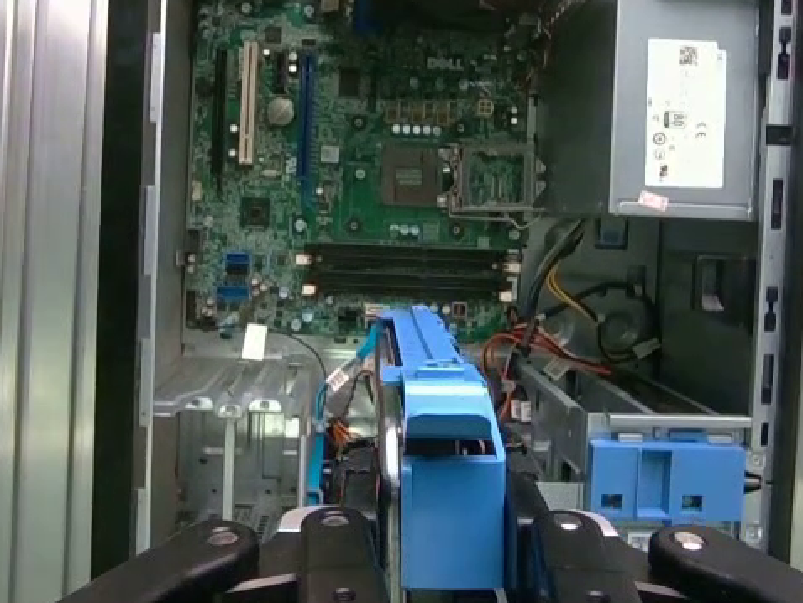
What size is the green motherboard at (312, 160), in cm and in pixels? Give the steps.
True span ~ 24.8 cm
Edge pixels: (190, 155), (537, 170)
Span in pixels = sqrt((537 - 190)**2 + (170 - 155)**2) = 347 px
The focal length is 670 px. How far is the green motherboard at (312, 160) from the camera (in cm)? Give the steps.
Distance from the camera = focal length * true span / span in pixels = 670 * 24.8 / 347 = 47.9 cm
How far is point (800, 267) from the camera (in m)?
0.341
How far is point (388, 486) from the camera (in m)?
0.135
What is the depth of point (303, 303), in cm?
48.3
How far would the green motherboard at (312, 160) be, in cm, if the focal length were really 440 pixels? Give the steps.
Distance from the camera = focal length * true span / span in pixels = 440 * 24.8 / 347 = 31.4 cm
